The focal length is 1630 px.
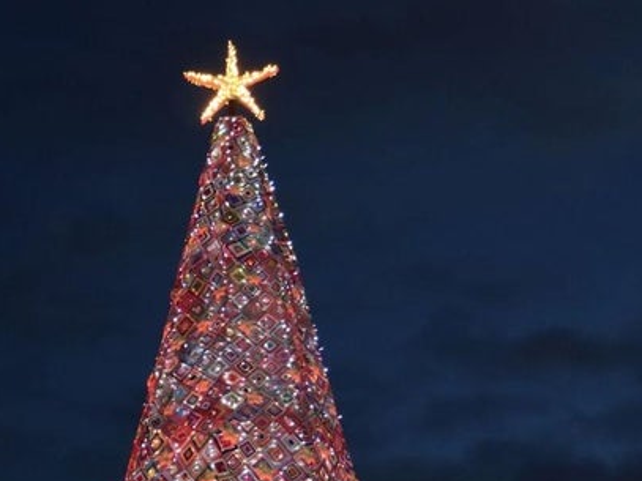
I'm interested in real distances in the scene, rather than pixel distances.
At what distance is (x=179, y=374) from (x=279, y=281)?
80.8 inches

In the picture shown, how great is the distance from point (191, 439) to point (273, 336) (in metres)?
1.96

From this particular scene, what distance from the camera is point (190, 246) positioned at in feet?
79.5

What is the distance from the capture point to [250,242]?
23.9 m

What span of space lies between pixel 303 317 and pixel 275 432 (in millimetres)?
2247

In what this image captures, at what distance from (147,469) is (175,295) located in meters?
2.81

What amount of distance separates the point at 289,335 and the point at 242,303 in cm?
83

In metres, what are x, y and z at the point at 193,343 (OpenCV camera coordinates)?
(-1.83, 1.47, 23.27)

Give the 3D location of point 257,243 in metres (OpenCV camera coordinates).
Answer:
(-0.93, 0.05, 23.91)

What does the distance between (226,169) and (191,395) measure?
3.79 metres

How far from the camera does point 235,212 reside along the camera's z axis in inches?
952

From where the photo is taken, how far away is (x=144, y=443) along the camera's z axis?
22.8m

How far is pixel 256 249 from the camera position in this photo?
23.8m

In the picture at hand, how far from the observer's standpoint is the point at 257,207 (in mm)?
24273

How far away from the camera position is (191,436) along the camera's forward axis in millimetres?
22378

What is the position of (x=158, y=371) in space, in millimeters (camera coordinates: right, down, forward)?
(-2349, 1893, 23414)

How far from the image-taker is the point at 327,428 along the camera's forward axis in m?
23.0

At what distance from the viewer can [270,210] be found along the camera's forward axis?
2437cm
